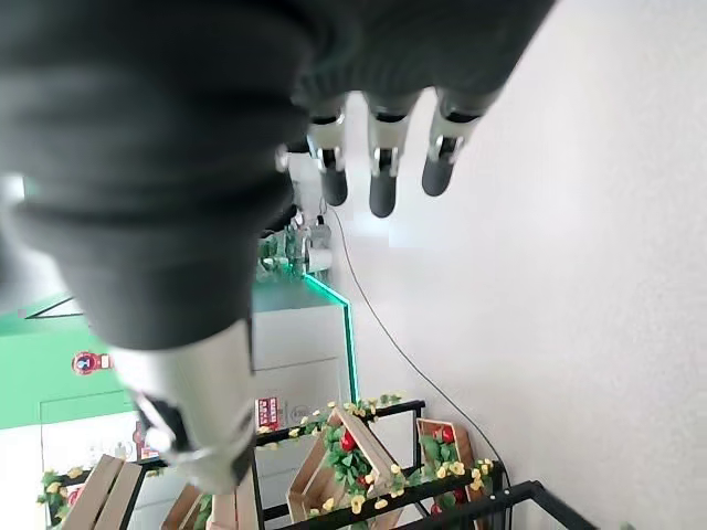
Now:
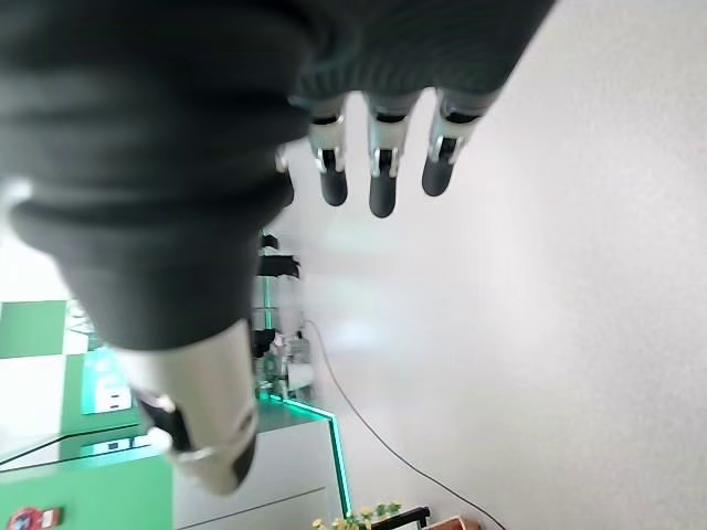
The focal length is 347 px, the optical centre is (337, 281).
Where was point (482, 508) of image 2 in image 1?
[471, 419]
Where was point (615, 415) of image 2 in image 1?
[624, 402]
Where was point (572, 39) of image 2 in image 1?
out of view
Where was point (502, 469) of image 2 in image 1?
[499, 400]
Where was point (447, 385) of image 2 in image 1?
[467, 318]
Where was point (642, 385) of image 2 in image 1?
[662, 390]
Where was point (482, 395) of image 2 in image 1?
[499, 339]
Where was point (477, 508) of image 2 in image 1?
[467, 418]
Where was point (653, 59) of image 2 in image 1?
out of view
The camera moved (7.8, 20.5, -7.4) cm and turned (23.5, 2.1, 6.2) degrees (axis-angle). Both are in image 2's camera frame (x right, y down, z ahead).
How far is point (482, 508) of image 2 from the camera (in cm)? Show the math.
Match in image 1: (471, 419)
Lens distortion: small
Without the rotation = (471, 419) rotated by (-23.5, -2.1, -6.2) degrees = (521, 603)
Parallax in y = 603 − 508 = 95 px
Pixels from centre = 603 − 281 = 322 px
Depth = (focal length × move down − pixels from centre × move ahead) / parallax = (347 × 20.5 − 322 × (-7.4)) / 95 = (7113.5 − (-2382.8)) / 95 = 9496.3 / 95 = 100.0 cm
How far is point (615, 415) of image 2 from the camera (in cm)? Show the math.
Match in image 1: (624, 402)
Lens distortion: small
Without the rotation = (624, 402) rotated by (-23.5, -2.1, -6.2) degrees = (693, 549)
Parallax in y = 549 − 415 = 134 px
Pixels from centre = 549 − 281 = 268 px
Depth = (focal length × move down − pixels from centre × move ahead) / parallax = (347 × 20.5 − 268 × (-7.4)) / 134 = (7113.5 − (-1983.2)) / 134 = 9096.7 / 134 = 67.9 cm
